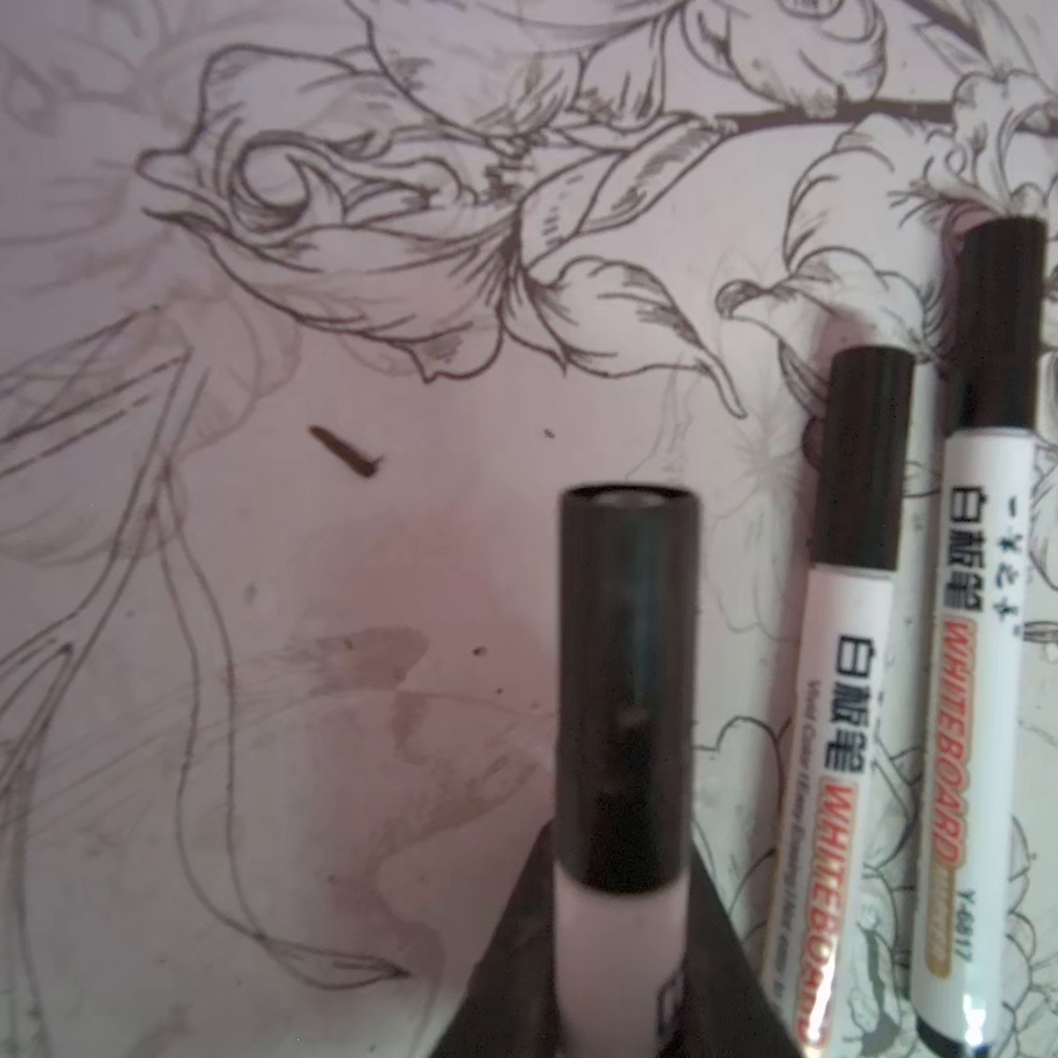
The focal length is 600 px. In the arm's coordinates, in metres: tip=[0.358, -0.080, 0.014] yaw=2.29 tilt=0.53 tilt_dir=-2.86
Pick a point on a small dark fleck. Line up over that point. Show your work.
Small dark fleck: pixel (347, 450)
Where the gripper would land: (601, 843)
Error right in the image ~ -0.039 m
Error up in the image ~ 0.061 m
Image right, in the arm's axes = (cos(yaw), sin(yaw)) = (cos(2.29), sin(2.29)) = (-0.659, 0.752)
Image up, in the arm's axes = (-sin(yaw), cos(yaw)) = (-0.752, -0.659)
Move = error right * image right + error up * image up = -0.039 * (-0.659, 0.752) + 0.061 * (-0.752, -0.659) = (-0.020, -0.070) m
New position = tip + move = (0.358, -0.080) + (-0.020, -0.070) = (0.338, -0.150) m
Distance to move = sqrt((-0.020)**2 + (-0.070)**2) = 0.073 m
Already lined up (within 0.02 m)? 0.073 >= 0.02, so no
